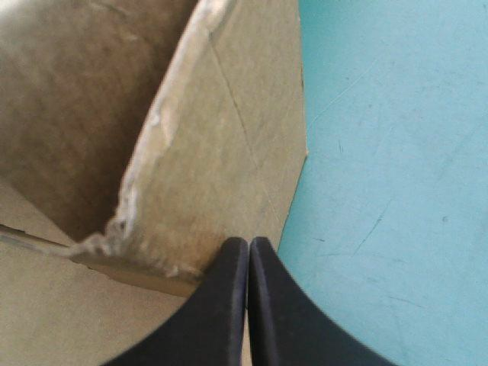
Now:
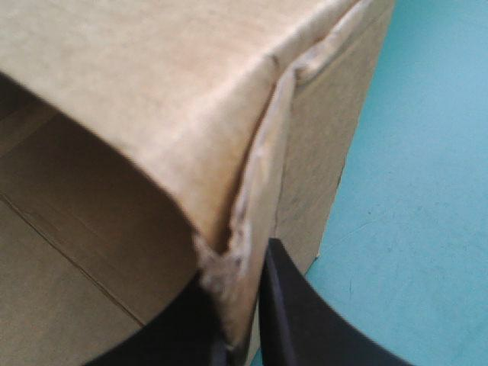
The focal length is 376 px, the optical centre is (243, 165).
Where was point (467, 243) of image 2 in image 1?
[439, 83]
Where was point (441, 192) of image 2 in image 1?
[411, 43]
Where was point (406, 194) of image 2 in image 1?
[379, 53]
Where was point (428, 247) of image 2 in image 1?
[404, 95]
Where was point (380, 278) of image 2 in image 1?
[365, 131]
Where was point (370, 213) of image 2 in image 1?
[348, 78]
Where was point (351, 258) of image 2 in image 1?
[336, 121]
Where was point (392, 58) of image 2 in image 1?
out of view
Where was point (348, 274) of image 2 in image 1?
[336, 135]
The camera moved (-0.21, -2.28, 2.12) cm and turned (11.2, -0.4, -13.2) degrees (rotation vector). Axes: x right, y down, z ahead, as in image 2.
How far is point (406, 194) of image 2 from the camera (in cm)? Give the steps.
Match in image 1: (379, 53)
Lens distortion: small
With the camera's turn undone = (379, 53) rotated by (-11.2, 0.4, 13.2) degrees = (391, 162)
Shift in y = 162 - 194 = -32 px
Pixels from centre = 162 - 165 = -3 px
Depth = (focal length × move down - pixels from centre × move ahead) / shift = (376 × (-2.28) - (-3) × 2.12) / (-32) = (-857.28 - (-6.36)) / (-32) = -850.92 / (-32) = 26.6 cm
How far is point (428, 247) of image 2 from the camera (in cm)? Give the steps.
Match in image 1: (404, 95)
Lens distortion: small
With the camera's turn undone = (404, 95) rotated by (-11.2, 0.4, 13.2) degrees = (409, 207)
Shift in y = 207 - 247 = -40 px
Pixels from centre = 207 - 165 = 42 px
Depth = (focal length × move down - pixels from centre × move ahead) / shift = (376 × (-2.28) - 42 × 2.12) / (-40) = (-857.28 - 89.04) / (-40) = -946.32 / (-40) = 23.7 cm
